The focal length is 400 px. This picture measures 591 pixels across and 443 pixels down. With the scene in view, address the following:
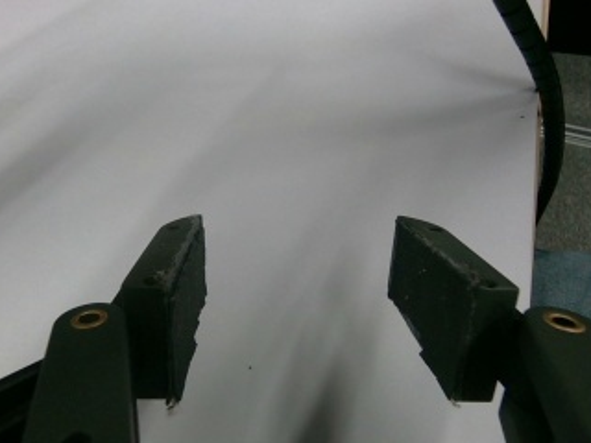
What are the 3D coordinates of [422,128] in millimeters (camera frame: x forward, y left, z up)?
(213, -65, 48)

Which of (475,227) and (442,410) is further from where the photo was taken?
(475,227)

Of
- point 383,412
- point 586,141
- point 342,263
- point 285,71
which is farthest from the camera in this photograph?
point 586,141

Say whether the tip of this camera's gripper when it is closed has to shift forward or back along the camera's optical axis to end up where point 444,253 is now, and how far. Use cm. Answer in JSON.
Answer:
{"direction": "back", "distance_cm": 3.1}

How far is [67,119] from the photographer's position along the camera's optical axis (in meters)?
0.217

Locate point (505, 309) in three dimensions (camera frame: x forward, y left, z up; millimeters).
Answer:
(72, -36, -15)

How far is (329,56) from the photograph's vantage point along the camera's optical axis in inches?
10.09

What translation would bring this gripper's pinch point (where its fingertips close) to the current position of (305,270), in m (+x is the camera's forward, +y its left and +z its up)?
(0.045, -0.003, -0.012)

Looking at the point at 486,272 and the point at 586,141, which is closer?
the point at 486,272

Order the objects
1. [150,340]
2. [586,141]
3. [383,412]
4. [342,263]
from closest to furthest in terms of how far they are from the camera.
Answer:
[150,340]
[383,412]
[342,263]
[586,141]

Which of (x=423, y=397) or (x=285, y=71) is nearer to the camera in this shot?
(x=423, y=397)

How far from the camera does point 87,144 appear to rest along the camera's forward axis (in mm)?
204

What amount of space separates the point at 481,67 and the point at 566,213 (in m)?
0.812

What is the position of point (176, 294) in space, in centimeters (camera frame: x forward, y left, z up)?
(7.3, 2.2, -1.3)

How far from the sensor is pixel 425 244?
0.088m

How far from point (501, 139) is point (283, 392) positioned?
16.4 centimetres

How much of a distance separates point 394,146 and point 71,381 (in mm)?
181

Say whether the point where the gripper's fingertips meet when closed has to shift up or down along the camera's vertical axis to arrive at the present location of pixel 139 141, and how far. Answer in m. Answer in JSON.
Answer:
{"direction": "up", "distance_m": 0.050}

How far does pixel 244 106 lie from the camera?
0.224m

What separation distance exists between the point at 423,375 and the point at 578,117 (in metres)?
1.217

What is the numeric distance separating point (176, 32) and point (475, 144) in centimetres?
21.0

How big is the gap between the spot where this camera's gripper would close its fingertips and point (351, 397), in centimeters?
5.5

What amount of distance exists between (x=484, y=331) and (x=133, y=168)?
171 millimetres

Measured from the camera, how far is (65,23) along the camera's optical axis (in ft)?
0.943

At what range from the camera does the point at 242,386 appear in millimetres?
131

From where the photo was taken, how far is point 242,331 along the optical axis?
0.143 m

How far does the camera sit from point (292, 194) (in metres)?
0.184
